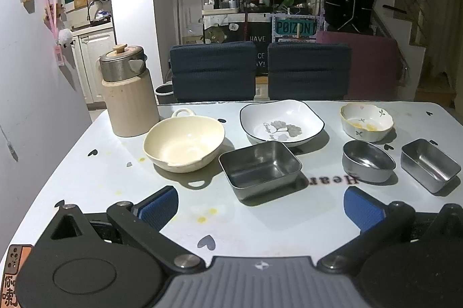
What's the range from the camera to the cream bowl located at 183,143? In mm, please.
Estimated at 597 mm.
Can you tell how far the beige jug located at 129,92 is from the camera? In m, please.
Around 0.564 m.
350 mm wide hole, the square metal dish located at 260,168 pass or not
yep
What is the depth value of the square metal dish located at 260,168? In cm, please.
It's 52.4 cm away.
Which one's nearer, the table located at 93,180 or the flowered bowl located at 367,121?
Should be the table.
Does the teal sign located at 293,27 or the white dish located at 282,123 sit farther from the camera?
The teal sign is further away.
